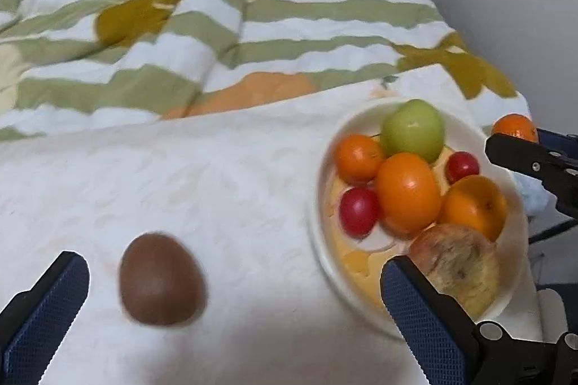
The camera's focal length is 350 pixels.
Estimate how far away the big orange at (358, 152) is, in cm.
25.7
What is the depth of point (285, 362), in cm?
20.3
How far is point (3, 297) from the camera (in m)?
0.214
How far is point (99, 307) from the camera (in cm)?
21.8
